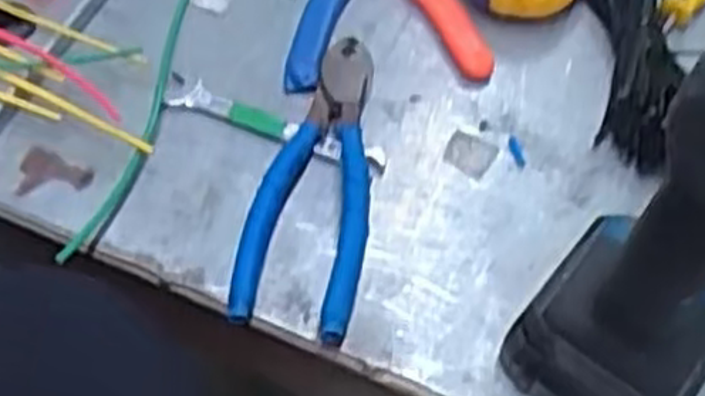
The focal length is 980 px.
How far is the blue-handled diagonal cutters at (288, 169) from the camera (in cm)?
46.5
